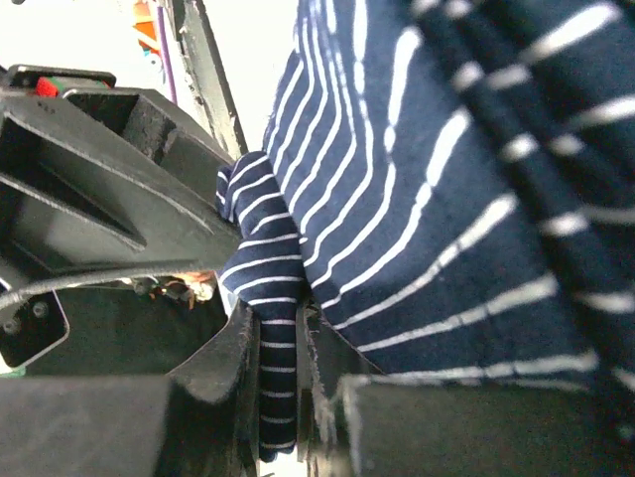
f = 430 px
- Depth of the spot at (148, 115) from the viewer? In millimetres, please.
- 169 millimetres.
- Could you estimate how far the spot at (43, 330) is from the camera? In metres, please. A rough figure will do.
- 0.21 metres.
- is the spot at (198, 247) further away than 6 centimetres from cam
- Yes.
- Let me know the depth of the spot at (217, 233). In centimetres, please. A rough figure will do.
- Depth: 13 centimetres.
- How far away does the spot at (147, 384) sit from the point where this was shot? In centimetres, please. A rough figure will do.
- I'd say 3 centimetres.
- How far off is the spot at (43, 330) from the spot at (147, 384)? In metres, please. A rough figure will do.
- 0.22 metres
